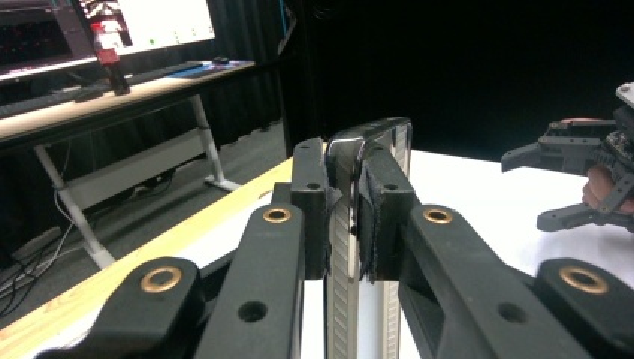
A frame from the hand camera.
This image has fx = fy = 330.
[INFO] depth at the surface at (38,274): 152cm.
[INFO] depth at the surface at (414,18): 116cm.
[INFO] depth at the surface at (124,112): 104cm.
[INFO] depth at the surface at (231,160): 232cm.
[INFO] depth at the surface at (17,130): 90cm.
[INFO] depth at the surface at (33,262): 160cm.
